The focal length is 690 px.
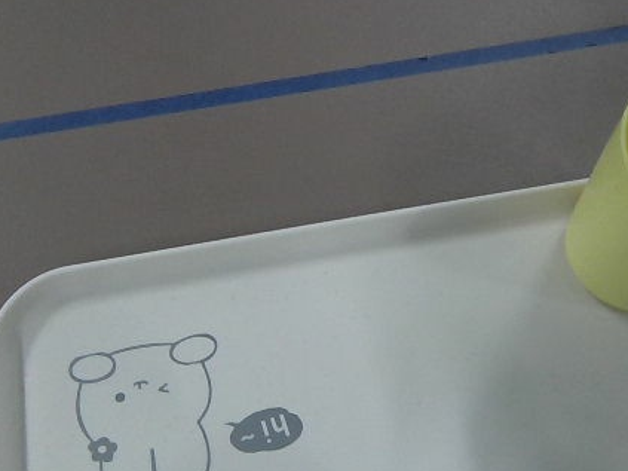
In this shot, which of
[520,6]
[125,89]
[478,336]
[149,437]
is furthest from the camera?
[520,6]

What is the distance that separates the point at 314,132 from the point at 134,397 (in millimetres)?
145

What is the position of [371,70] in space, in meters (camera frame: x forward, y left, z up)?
(0.346, -0.029, 0.082)

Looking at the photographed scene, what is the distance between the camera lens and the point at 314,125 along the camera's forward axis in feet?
1.086

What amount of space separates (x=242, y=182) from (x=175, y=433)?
0.378 feet

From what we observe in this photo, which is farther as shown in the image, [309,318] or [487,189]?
[487,189]

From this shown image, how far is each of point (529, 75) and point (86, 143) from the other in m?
0.218

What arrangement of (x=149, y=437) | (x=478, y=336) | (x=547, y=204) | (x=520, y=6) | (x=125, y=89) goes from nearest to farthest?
(x=149, y=437), (x=478, y=336), (x=547, y=204), (x=125, y=89), (x=520, y=6)

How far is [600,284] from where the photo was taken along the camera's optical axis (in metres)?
0.285

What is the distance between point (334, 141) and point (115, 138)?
104 millimetres

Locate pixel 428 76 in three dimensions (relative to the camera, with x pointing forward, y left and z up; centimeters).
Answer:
(34.5, -5.7, 7.9)

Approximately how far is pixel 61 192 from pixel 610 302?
245 millimetres

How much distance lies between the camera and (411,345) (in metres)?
0.286

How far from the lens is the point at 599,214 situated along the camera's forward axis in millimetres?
258

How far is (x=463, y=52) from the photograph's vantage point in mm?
351

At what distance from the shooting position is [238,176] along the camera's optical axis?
0.319 meters

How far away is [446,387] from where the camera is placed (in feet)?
0.916

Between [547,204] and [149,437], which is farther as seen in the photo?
[547,204]

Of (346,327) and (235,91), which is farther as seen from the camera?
(235,91)

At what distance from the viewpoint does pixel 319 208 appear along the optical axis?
31.3cm

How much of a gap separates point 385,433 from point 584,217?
116mm

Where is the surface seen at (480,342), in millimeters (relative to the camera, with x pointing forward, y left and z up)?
(287, -69, -44)

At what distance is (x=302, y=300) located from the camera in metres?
0.293
